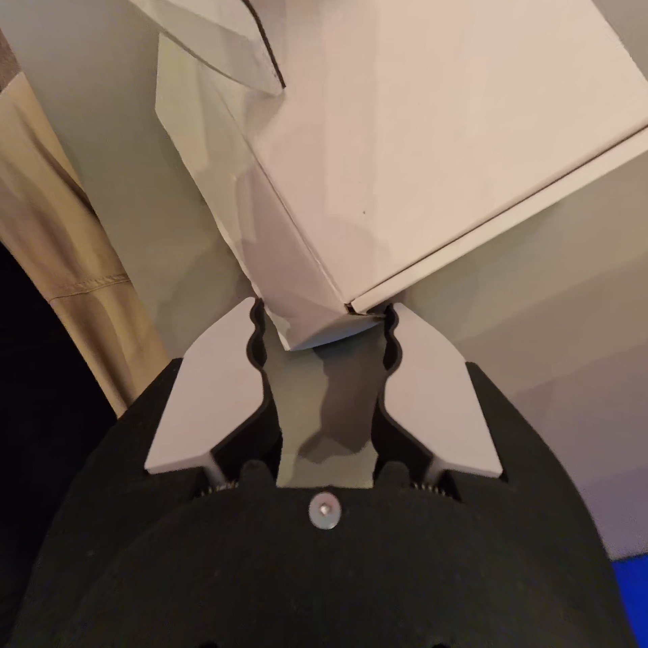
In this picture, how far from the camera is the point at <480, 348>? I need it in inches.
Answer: 5
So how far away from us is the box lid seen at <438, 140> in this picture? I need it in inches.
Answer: 3
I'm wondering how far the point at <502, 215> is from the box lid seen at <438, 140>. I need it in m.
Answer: 0.03
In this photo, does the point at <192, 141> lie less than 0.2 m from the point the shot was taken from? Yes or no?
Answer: yes
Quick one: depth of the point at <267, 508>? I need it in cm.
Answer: 5
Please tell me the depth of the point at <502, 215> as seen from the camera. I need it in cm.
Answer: 8
